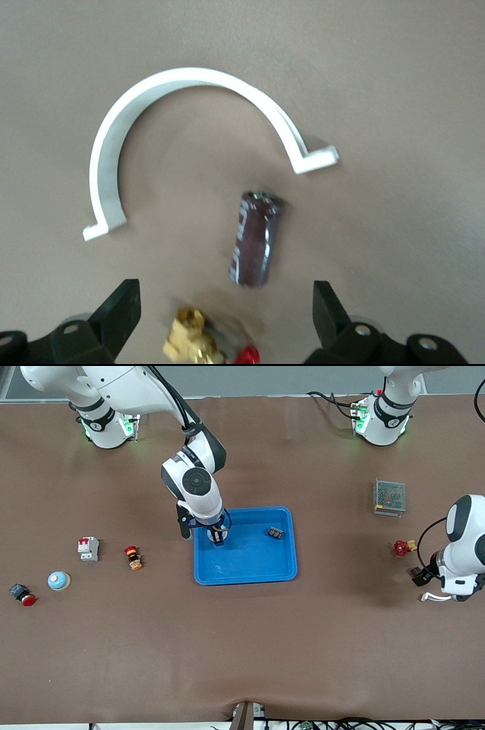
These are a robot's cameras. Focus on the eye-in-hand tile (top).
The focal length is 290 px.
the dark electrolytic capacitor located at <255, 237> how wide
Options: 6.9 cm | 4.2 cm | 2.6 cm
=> 2.6 cm
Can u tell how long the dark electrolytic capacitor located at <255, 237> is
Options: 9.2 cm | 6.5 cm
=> 6.5 cm
